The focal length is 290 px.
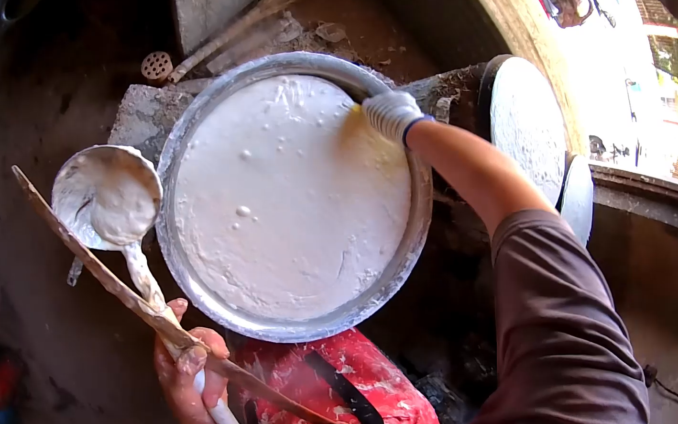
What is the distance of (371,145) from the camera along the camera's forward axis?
1.816 feet

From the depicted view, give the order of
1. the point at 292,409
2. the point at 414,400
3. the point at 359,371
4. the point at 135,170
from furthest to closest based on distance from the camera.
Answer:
the point at 359,371
the point at 414,400
the point at 292,409
the point at 135,170

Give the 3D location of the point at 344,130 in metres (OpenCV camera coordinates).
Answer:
(0.012, -0.149, 0.523)

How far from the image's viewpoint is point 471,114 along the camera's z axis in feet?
1.619

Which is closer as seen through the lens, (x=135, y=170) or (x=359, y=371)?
(x=135, y=170)

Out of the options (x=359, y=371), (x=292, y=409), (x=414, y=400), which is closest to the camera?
(x=292, y=409)

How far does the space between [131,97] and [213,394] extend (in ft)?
2.203

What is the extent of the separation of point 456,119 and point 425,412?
549mm

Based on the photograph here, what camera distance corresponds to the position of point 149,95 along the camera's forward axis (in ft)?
1.798

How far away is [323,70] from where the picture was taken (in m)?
0.474

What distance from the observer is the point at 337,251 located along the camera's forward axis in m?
0.565

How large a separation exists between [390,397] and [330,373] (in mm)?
118

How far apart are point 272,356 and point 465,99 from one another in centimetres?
68.4

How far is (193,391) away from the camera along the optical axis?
0.194 metres

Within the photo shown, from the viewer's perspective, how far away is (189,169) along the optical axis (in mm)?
426

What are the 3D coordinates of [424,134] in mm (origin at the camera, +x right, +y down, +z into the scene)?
(112, -102, 363)

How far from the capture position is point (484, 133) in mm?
470

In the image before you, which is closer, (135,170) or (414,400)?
(135,170)

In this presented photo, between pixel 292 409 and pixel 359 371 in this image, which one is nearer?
pixel 292 409

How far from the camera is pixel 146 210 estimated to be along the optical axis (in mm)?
199

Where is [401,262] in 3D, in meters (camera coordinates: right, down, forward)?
(0.134, 0.106, 0.610)

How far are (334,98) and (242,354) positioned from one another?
0.606m

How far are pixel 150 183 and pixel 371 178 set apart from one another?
433 mm
